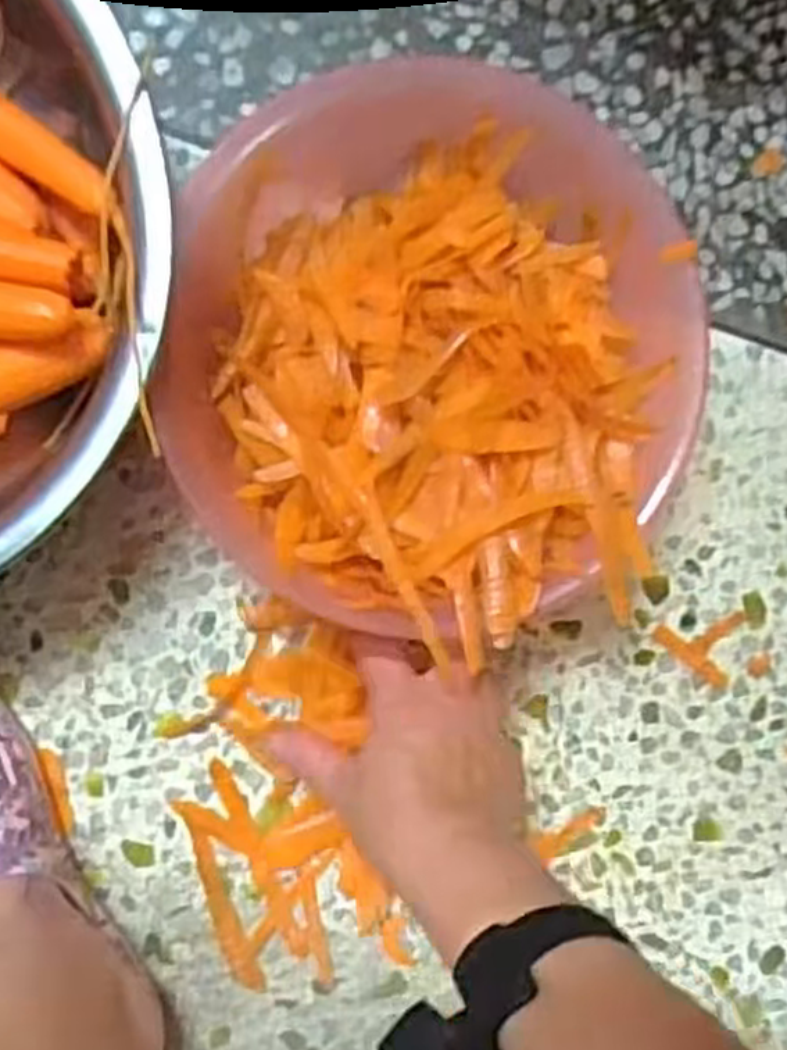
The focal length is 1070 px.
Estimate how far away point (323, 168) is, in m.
0.47
